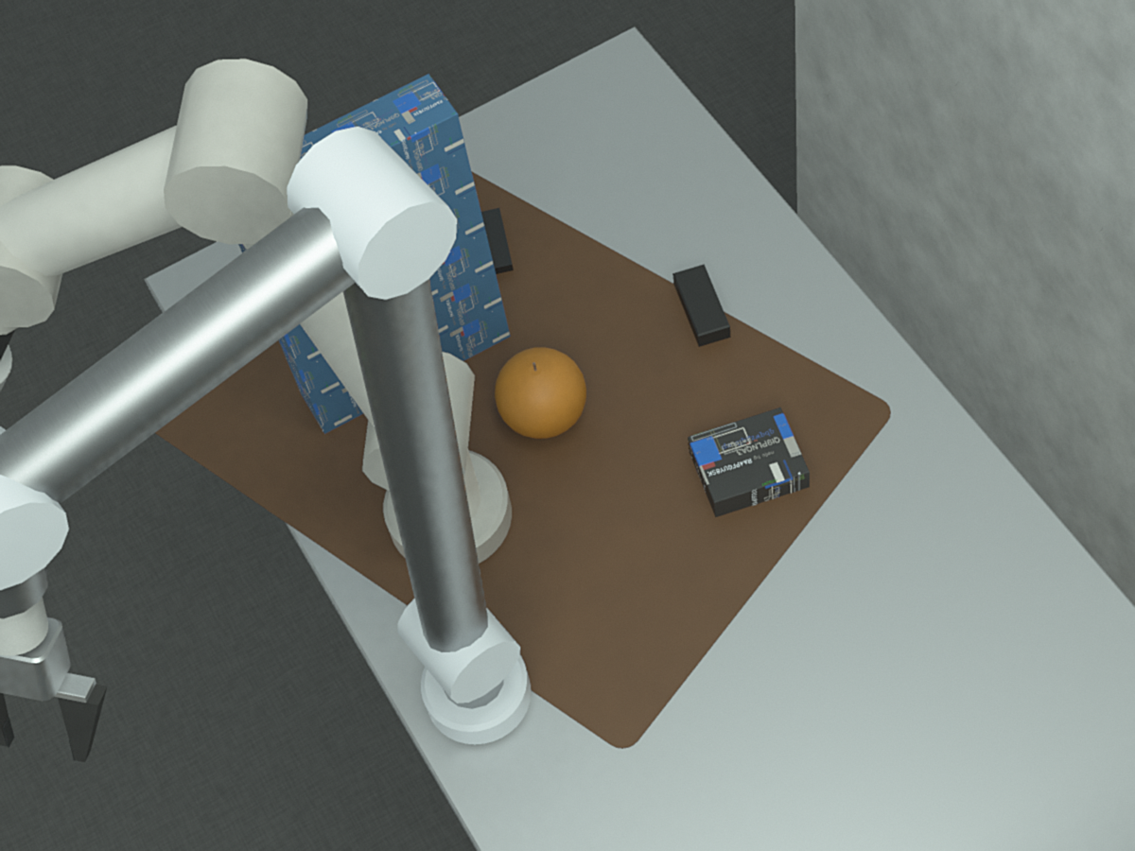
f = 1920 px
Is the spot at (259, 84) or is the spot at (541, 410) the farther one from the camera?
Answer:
the spot at (541, 410)
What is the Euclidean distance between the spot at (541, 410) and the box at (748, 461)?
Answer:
0.19 m
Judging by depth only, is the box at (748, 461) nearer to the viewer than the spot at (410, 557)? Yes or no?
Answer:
no
